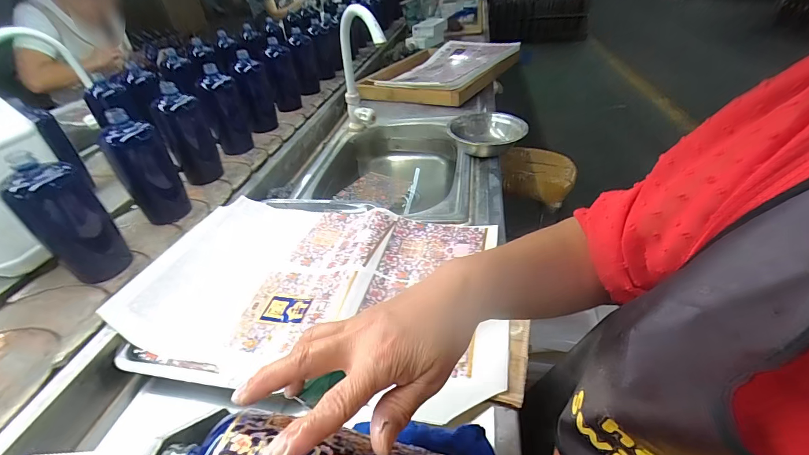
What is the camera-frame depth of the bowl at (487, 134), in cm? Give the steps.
Edges: (447, 132), (529, 129)
Real size across the line of sight ≈ 17.6 cm
Size in the image = √((529 - 447)² + (132 - 129)²) = 82 px
Focal length ≈ 360 px
Distance = focal length × real size / size in the image = 360 × 17.6 / 82 = 77.3 cm
